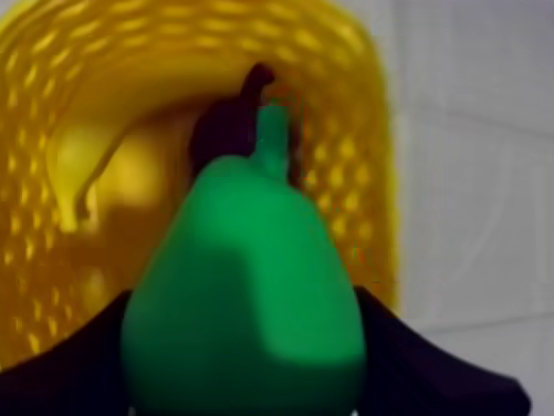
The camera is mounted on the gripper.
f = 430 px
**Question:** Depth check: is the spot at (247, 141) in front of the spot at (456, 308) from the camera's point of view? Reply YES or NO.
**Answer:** YES

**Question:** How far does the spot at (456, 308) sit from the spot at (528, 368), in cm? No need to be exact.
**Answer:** About 14 cm

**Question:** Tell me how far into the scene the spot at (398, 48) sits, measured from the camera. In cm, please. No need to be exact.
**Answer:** About 30 cm

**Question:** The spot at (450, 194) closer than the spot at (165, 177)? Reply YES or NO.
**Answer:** NO

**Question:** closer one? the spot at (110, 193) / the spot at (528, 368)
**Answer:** The spot at (110, 193)

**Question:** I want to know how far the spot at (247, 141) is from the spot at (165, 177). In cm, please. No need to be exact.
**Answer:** About 6 cm

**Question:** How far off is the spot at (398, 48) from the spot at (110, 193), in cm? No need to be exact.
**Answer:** About 23 cm

